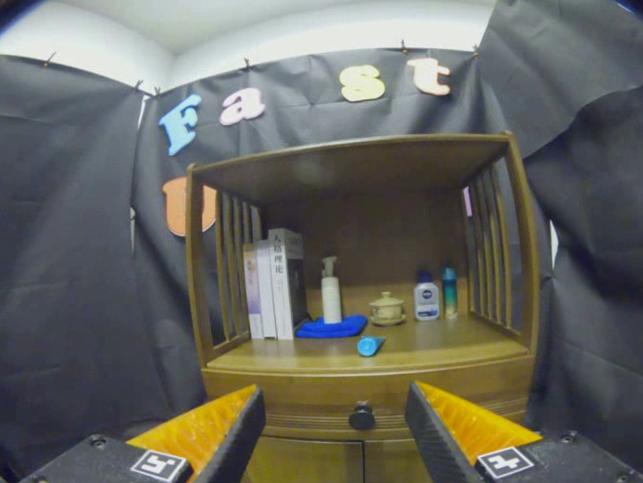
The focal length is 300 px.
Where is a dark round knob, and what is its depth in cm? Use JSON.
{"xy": [361, 421], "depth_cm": 38.2}
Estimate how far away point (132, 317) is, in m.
1.068
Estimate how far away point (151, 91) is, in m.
1.199
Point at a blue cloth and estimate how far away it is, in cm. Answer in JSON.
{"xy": [316, 330], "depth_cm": 63.6}
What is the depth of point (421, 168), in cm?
55.6
